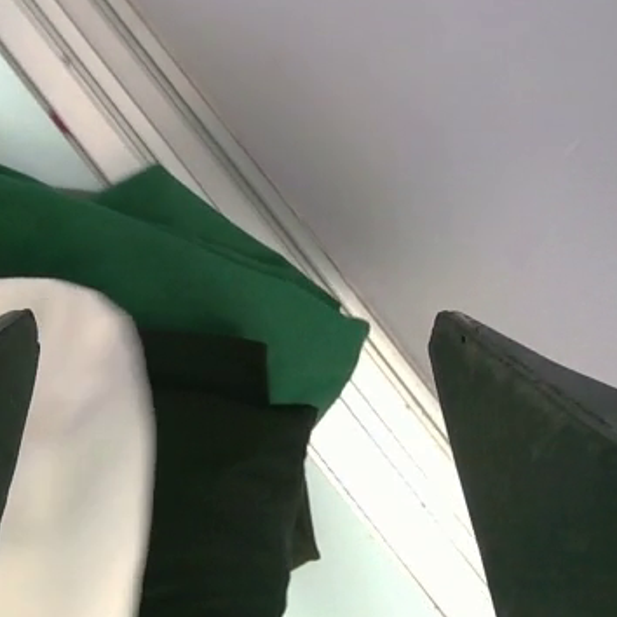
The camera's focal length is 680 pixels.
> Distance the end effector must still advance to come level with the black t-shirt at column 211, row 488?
The black t-shirt at column 211, row 488 is 10 millimetres ahead.
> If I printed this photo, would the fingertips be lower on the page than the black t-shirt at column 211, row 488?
No.
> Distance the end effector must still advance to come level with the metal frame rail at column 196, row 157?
The metal frame rail at column 196, row 157 is 216 millimetres ahead.
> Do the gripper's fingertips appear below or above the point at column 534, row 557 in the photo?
The gripper's fingertips appear above the point at column 534, row 557 in the photo.
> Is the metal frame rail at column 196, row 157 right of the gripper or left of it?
Left, I think.
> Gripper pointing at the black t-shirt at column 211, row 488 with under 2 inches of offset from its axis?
no
